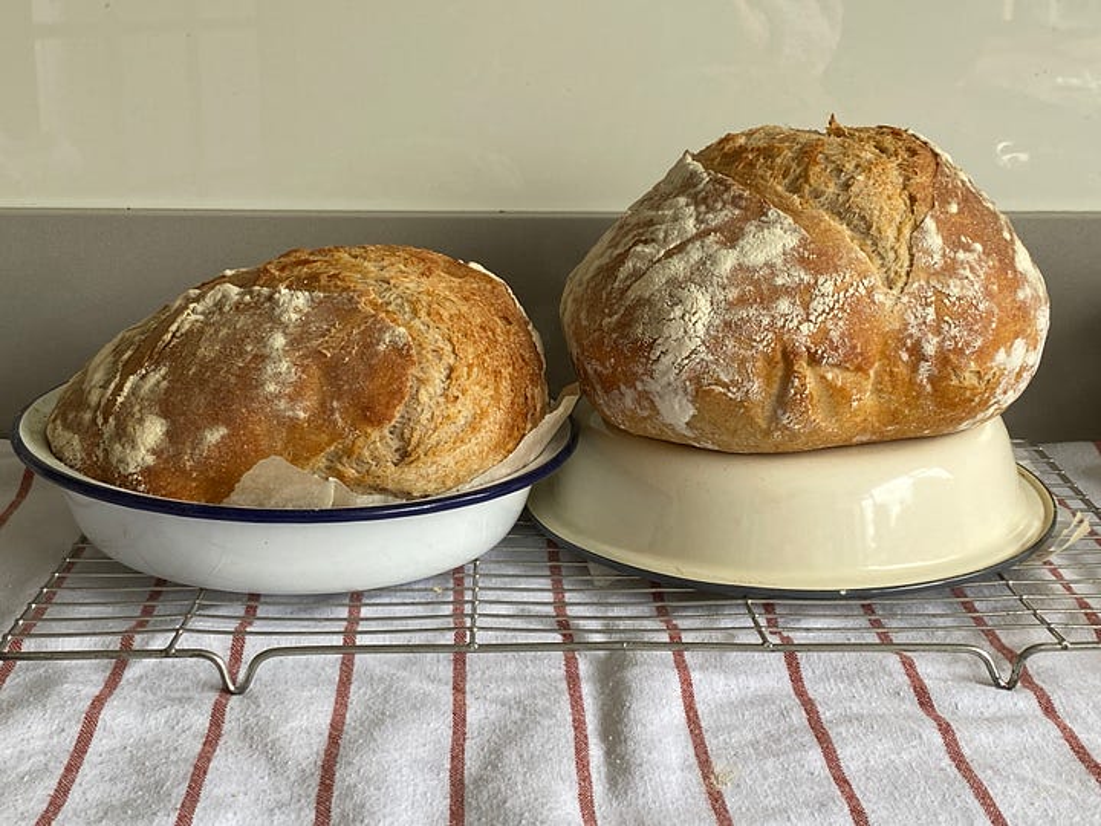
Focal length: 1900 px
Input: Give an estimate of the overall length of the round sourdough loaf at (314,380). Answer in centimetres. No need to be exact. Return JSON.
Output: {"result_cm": 22}
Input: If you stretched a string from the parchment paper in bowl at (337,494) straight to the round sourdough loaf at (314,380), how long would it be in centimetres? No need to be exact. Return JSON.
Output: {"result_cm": 5}
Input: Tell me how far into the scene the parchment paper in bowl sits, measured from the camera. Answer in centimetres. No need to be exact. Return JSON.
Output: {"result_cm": 84}
